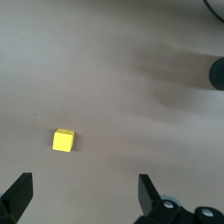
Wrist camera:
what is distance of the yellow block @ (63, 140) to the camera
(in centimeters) 48.6 cm
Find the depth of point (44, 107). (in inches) 20.4 in
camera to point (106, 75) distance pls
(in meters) 0.516 m
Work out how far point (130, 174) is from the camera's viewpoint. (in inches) 22.3 in
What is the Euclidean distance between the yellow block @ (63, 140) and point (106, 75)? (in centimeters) 22.0 cm
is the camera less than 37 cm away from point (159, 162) no
